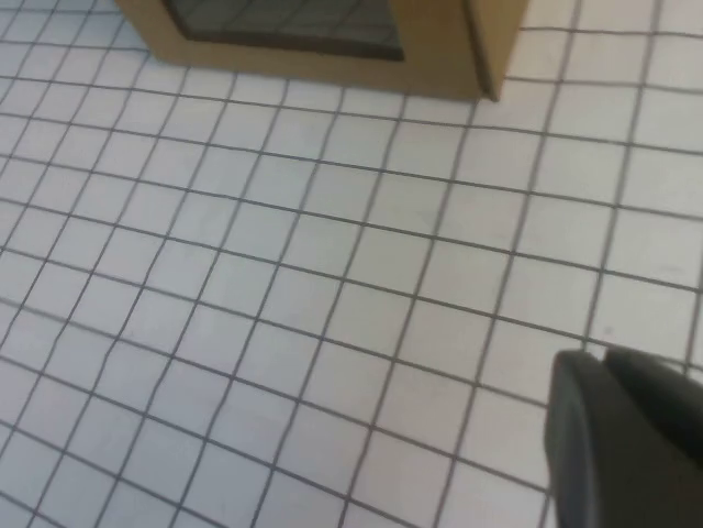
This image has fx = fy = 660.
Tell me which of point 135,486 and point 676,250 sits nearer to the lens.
point 676,250
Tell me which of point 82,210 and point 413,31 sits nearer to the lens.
point 413,31
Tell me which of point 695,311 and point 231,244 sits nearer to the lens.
point 695,311
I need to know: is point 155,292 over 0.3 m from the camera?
yes
